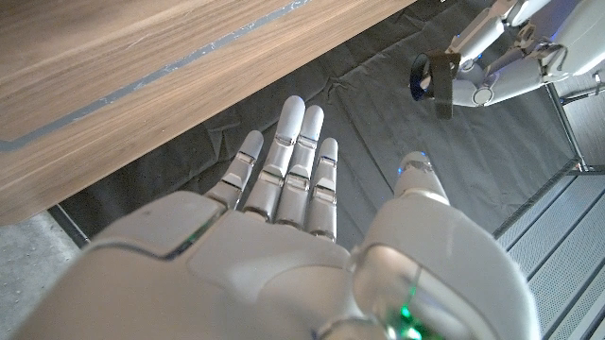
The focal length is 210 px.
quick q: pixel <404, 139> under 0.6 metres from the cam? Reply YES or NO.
NO

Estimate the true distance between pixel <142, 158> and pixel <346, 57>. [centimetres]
65.7 centimetres

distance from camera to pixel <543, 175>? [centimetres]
86.5 centimetres

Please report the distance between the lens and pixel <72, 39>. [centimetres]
19.2 centimetres

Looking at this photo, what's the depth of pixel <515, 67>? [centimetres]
17.3 centimetres

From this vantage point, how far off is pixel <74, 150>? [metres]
0.330 metres

